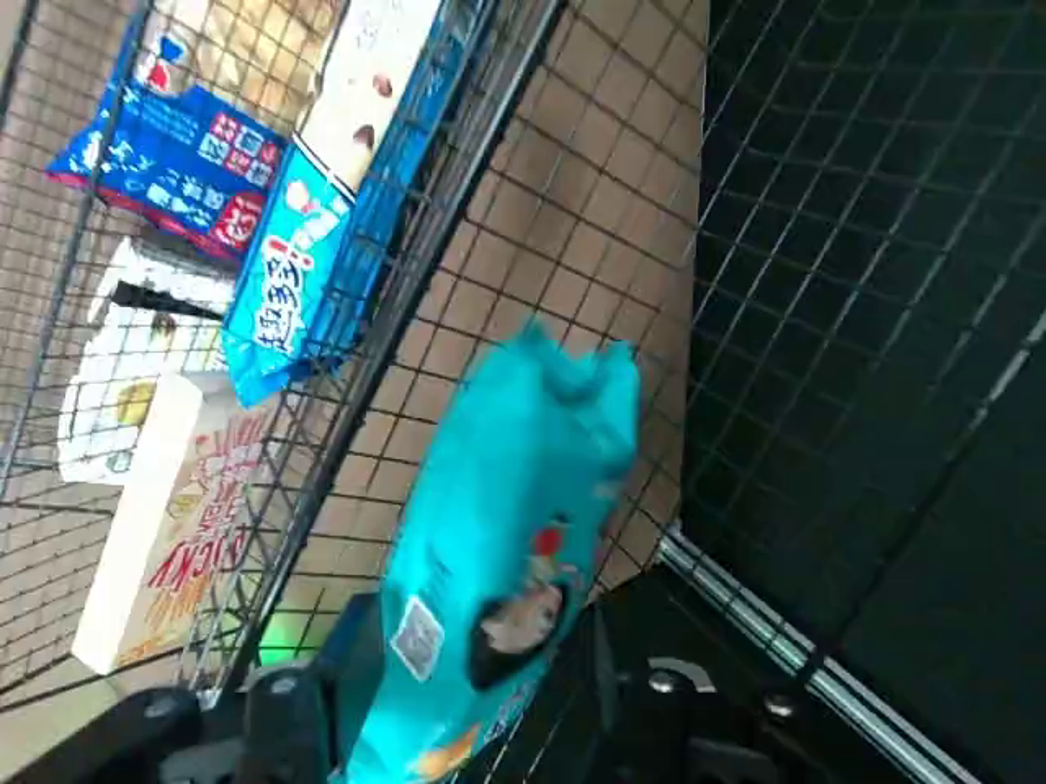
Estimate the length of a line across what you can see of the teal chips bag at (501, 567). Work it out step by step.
Physical size ≈ 4.6 cm
Endpoints: (398, 532), (583, 596)
Size in pixels = √((583 - 398)² + (596 - 532)²) = 196 px
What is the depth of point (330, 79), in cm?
26.8
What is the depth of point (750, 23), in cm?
57.3
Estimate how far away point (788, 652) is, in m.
0.809
